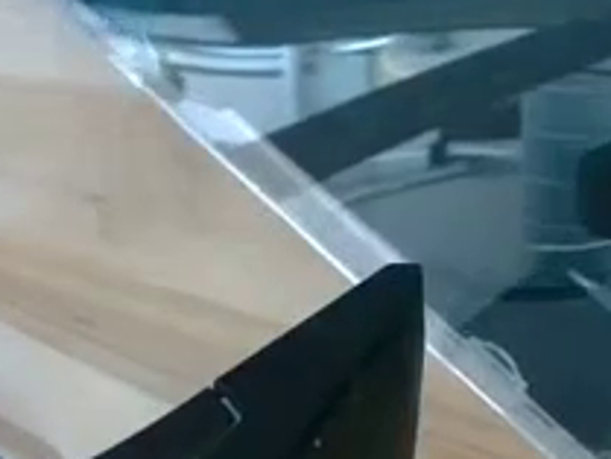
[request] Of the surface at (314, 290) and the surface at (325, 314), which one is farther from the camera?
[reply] surface at (314, 290)
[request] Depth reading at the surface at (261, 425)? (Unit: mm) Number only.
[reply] 72
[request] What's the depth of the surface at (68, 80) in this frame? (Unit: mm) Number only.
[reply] 189
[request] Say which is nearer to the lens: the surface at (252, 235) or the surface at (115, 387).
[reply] surface at (252, 235)
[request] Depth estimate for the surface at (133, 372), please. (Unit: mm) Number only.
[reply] 217
